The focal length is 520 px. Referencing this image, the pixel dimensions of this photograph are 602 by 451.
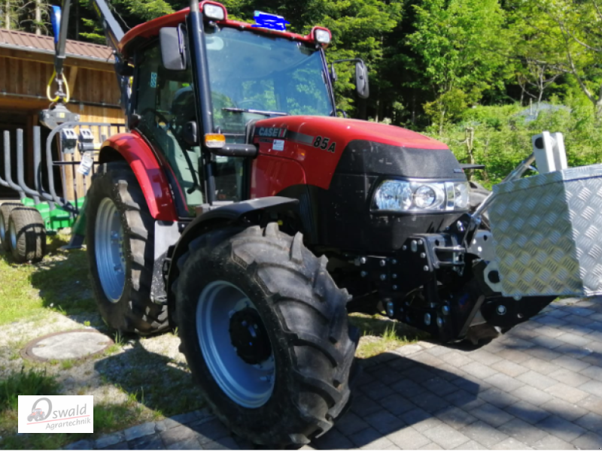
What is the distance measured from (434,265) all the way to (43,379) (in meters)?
2.55

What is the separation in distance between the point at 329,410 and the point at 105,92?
40.6ft

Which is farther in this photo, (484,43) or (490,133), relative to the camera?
(484,43)

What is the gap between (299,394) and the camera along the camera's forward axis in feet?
7.79

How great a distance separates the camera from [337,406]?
2.42 meters

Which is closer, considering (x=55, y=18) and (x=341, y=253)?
(x=341, y=253)

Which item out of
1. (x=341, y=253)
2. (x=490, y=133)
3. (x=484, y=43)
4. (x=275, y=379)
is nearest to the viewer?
(x=275, y=379)

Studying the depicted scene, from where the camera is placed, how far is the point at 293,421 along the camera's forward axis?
2.43 m

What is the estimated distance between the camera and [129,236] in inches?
153

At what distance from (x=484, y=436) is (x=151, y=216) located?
2713 millimetres

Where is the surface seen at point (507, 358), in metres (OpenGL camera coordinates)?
(1.57, -1.01, -3.96)

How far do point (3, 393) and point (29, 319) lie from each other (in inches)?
63.2

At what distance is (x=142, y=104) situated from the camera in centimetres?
444

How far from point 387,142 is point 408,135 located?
30 centimetres

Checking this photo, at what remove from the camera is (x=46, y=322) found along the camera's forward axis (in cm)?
462

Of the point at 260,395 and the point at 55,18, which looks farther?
the point at 55,18

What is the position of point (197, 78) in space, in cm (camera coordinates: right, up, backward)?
(-68, 96, -339)

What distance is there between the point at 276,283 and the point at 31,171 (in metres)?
16.2

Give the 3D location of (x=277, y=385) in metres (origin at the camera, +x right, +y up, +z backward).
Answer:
(-0.11, -0.77, -2.50)

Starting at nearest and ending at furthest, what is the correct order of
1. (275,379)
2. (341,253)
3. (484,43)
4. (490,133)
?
(275,379)
(341,253)
(490,133)
(484,43)

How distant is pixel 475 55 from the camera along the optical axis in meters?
21.3

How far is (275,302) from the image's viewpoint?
2432 mm

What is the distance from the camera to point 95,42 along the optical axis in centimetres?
2048
